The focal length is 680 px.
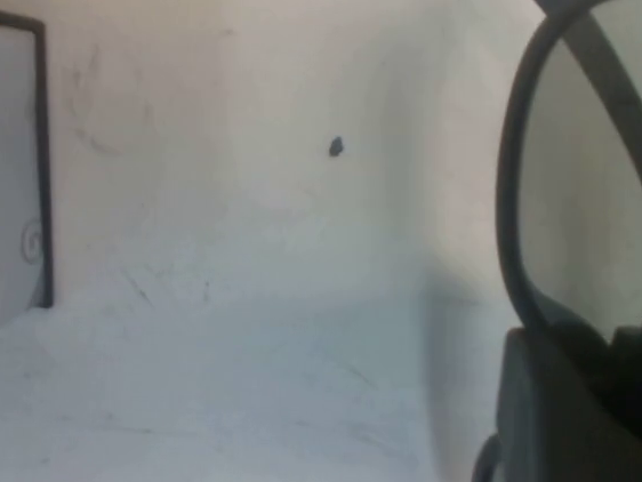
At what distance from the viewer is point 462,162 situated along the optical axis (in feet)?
0.493

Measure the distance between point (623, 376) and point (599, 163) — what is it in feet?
0.167

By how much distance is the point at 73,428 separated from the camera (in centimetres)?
17.4

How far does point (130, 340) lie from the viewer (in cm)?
16.8

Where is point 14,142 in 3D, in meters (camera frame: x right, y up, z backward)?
(-0.067, 0.022, -0.152)

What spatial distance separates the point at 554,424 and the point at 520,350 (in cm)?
2.7

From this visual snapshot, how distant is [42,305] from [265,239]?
0.059 meters

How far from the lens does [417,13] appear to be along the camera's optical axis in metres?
0.146

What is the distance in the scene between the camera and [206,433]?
170mm

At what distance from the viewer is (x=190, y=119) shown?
0.156 m

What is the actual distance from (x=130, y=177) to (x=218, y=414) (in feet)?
0.200

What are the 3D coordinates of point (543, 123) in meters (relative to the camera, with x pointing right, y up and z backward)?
(0.046, 0.024, -0.145)

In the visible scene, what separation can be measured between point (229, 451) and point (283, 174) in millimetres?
70

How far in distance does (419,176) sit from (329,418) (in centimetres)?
6.2

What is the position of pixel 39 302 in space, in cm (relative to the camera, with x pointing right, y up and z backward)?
(-6.8, -1.5, -16.7)

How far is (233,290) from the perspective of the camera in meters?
0.162

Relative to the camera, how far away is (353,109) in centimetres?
15.1

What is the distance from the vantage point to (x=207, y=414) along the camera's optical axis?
0.553 feet
